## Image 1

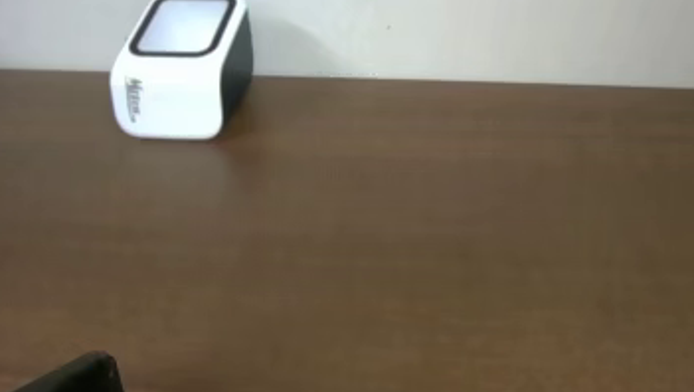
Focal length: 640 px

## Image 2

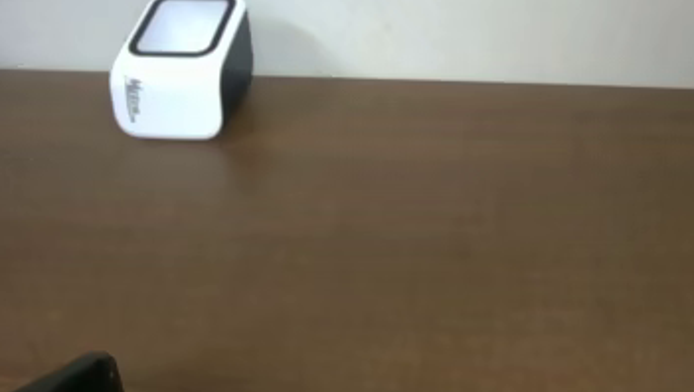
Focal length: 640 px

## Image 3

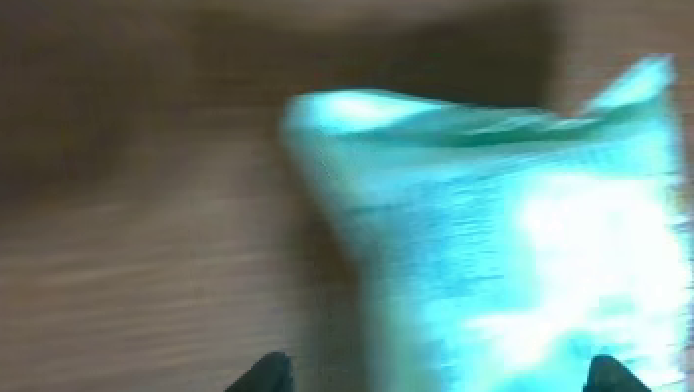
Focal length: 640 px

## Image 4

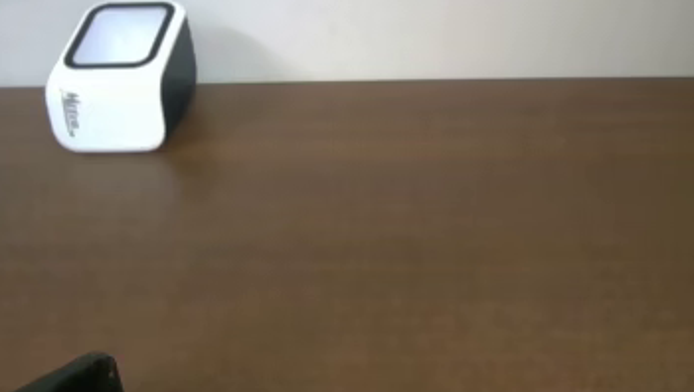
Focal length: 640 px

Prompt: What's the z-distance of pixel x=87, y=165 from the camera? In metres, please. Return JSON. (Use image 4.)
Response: {"result_m": 0.531}

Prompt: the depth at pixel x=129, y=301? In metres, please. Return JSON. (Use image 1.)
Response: {"result_m": 0.383}

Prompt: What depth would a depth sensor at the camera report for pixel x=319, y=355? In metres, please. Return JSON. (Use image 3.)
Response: {"result_m": 0.149}

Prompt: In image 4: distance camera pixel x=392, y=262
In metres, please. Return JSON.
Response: {"result_m": 0.390}

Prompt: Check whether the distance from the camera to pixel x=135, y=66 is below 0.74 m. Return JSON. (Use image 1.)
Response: {"result": true}

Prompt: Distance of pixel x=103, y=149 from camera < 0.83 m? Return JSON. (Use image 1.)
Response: {"result": true}

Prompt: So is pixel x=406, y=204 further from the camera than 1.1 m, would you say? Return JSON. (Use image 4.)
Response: {"result": false}

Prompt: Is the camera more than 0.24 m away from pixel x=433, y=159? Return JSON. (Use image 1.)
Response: {"result": true}

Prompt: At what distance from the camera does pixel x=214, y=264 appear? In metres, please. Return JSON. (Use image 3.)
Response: {"result_m": 0.140}

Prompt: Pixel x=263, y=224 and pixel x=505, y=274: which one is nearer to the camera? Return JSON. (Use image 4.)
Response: {"result": "pixel x=505, y=274"}

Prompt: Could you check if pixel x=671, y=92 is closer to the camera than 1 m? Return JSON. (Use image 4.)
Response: {"result": true}

